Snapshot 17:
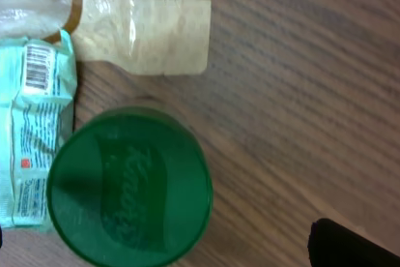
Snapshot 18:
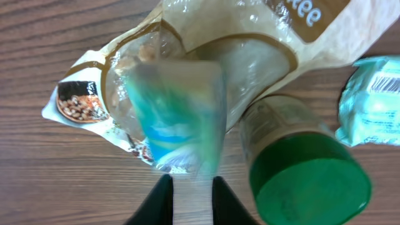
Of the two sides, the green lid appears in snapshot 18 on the right.
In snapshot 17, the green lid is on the left.
